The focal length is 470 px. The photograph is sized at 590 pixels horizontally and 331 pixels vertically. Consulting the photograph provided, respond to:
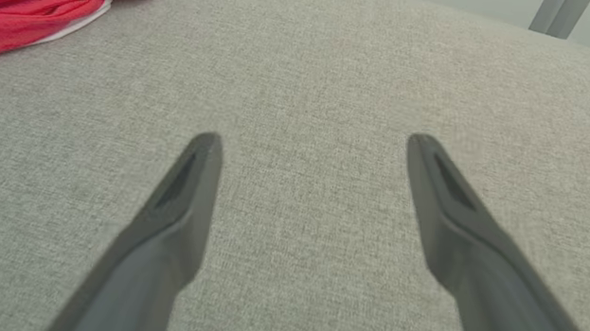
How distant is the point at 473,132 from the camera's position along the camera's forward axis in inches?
10.62

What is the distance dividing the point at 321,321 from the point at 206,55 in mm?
174

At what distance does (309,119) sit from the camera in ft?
0.83

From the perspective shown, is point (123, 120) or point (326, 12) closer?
point (123, 120)

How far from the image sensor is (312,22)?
33.3 cm

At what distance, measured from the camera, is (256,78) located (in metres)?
0.27

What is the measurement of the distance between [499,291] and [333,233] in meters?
0.14

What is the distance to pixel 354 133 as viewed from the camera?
251 mm

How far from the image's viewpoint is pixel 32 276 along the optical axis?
17.4 centimetres

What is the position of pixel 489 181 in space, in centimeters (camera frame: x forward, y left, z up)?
(24.3, -10.2, -0.8)

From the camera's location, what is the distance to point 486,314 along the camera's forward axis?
69mm

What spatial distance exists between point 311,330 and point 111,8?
248 mm

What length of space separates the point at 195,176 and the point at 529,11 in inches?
30.78

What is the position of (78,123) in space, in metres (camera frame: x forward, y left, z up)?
(0.226, 0.106, 0.021)

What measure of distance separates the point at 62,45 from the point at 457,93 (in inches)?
9.68

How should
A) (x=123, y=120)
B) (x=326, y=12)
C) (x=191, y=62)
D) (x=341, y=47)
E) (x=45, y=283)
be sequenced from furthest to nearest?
1. (x=326, y=12)
2. (x=341, y=47)
3. (x=191, y=62)
4. (x=123, y=120)
5. (x=45, y=283)

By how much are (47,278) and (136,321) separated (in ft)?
0.41

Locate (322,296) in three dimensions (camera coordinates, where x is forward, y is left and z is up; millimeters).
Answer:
(187, -11, -51)

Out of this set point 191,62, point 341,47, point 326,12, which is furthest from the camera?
point 326,12

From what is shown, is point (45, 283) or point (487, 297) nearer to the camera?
point (487, 297)

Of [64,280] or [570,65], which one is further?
[570,65]

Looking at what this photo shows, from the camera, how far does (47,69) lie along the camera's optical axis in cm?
25.1

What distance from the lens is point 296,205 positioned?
212mm
